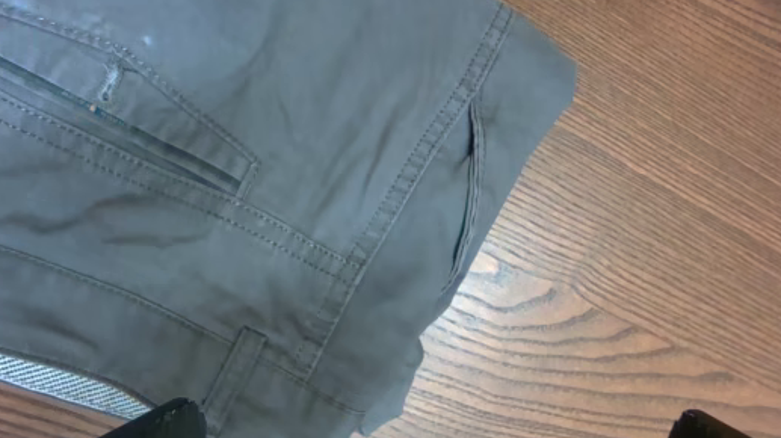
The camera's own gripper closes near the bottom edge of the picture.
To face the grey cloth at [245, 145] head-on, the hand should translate 3.3 inches to the left and 0.8 inches up.
